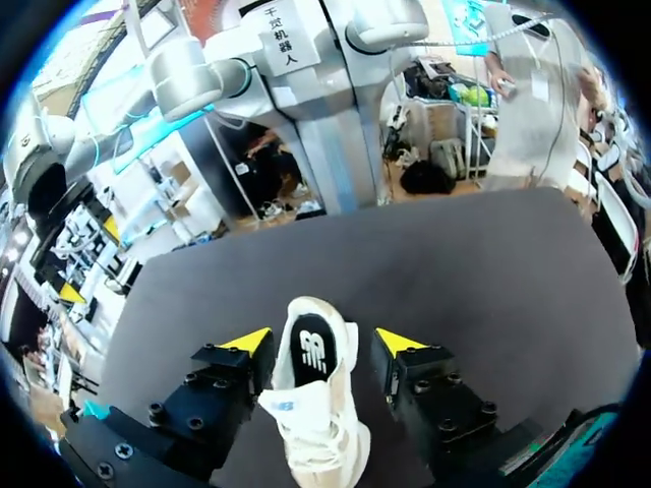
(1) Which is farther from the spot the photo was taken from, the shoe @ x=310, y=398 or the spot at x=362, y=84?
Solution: The spot at x=362, y=84.
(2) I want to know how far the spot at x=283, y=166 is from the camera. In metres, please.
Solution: 2.369 m.
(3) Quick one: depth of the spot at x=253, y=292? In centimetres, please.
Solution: 44.6 cm.
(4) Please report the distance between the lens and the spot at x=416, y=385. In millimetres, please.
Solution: 62 mm.
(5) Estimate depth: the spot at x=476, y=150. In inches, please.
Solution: 55.4 in.
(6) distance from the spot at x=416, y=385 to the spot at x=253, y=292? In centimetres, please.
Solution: 42.9 cm.
